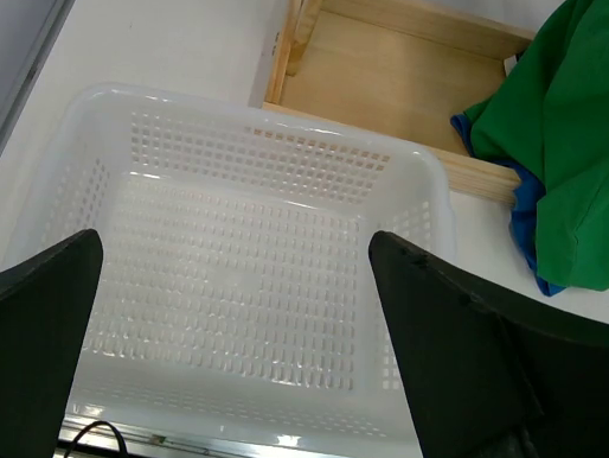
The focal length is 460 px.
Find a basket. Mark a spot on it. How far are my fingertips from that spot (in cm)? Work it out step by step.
Where the fingertips would meet: pixel (239, 243), depth ≈ 14.9 cm
Basket: pixel (237, 328), depth ≈ 43.9 cm
Forward = object depth - fingertip depth = 43.9 - 14.9 = 29.0 cm
Right of the fingertips ≈ -0.6 cm
Down from the fingertips ≈ 11.8 cm
Total distance = sqrt(forward^2 + right^2 + down^2) = sqrt(29.0^2 + (-0.6)^2 + 11.8^2) = 31.3 cm
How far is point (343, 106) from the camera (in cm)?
56.7
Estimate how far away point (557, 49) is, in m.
0.496
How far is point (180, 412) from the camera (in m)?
0.316
